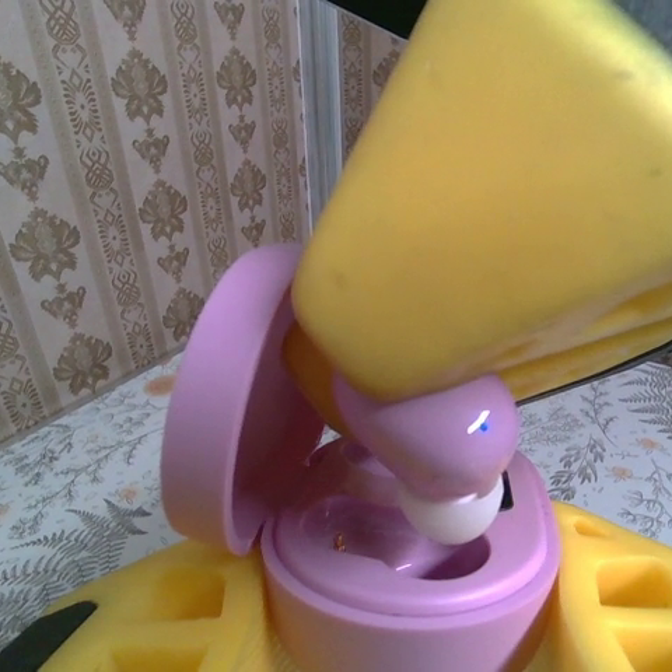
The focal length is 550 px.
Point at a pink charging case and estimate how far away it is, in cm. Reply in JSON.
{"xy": [368, 595], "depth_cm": 5.6}
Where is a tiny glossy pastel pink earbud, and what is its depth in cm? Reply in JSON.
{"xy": [445, 444], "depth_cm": 5.2}
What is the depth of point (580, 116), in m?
0.040
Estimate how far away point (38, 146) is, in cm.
50.8
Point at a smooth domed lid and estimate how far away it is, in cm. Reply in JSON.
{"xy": [216, 486], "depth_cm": 5.5}
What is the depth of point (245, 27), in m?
0.676
